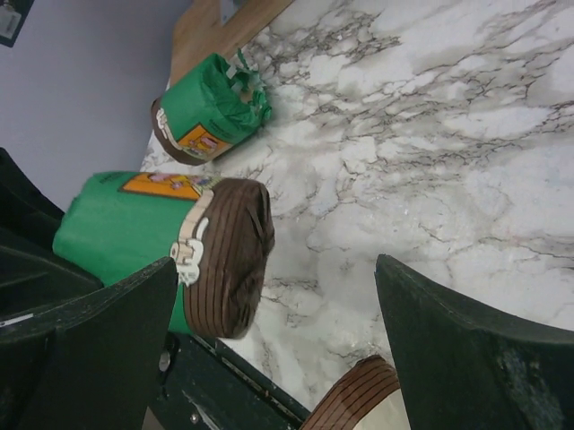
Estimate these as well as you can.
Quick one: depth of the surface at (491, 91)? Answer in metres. About 0.286 m
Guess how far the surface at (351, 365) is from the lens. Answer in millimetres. About 315 mm
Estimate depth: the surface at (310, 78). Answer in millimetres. About 440 mm
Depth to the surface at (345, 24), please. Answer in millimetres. About 419 mm
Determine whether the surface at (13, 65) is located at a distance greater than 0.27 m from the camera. Yes
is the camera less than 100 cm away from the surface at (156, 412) Yes
